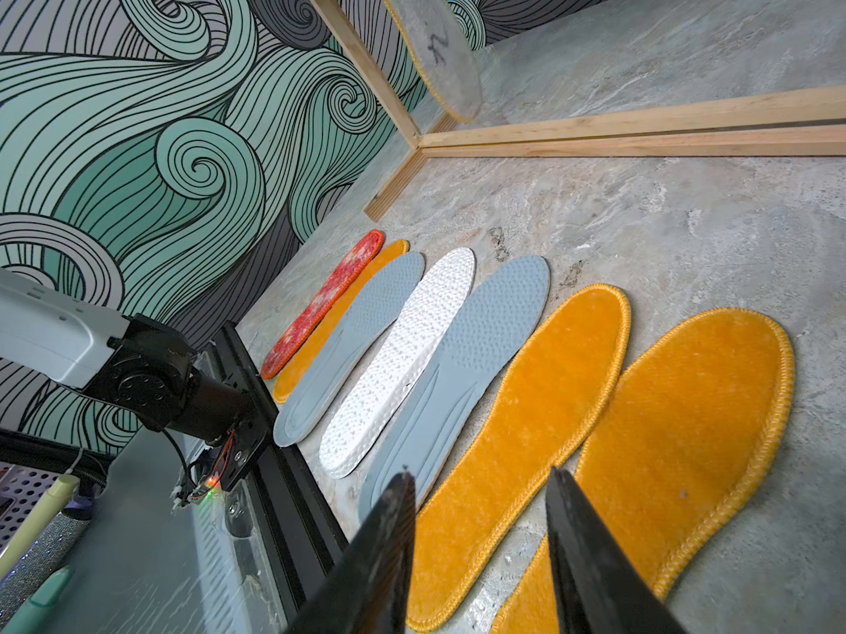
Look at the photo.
Question: distance from camera to the insole near [378, 392]?
a) 33.2 cm b) 65.2 cm
Answer: a) 33.2 cm

Question: which way to nudge the arm for the insole near [378, 392], left or right
a) left b) right
Answer: a) left

